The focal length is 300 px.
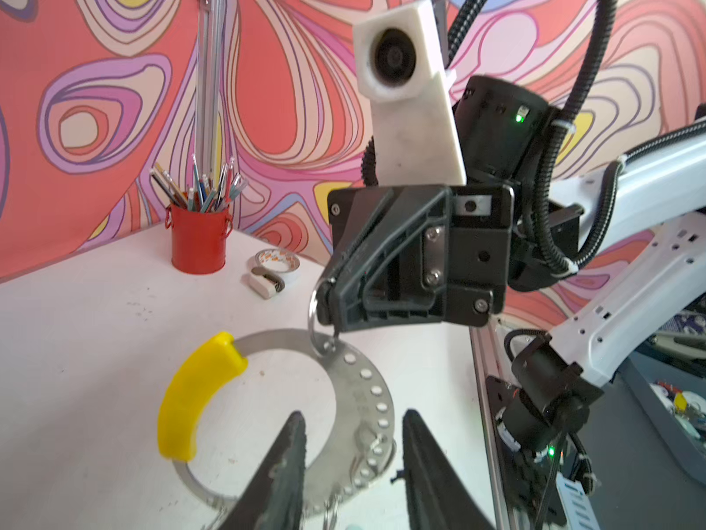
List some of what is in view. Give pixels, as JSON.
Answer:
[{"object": "keyring", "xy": [370, 403]}]

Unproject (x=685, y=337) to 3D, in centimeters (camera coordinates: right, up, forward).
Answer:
(76.3, -15.6, 67.9)

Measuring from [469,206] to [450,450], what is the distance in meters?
0.355

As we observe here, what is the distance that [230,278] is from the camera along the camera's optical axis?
562 millimetres

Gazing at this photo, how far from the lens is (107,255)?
523 millimetres

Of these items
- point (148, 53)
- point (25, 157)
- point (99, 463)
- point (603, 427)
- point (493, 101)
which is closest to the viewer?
point (493, 101)

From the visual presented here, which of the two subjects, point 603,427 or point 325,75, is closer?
point 603,427

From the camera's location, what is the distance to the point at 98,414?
1.037 feet

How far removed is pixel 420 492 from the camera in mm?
73

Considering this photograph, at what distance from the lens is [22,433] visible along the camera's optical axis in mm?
286

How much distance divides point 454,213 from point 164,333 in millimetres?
430

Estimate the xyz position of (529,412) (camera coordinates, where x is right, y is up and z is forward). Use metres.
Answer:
(0.230, -0.180, 0.388)

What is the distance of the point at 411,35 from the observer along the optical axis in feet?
0.401

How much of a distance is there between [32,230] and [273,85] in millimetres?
489

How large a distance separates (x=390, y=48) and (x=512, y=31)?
20.95 inches

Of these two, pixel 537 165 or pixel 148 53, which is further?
pixel 148 53

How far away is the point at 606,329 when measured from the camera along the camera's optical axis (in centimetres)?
33.4

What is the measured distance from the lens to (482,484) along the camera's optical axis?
368 mm
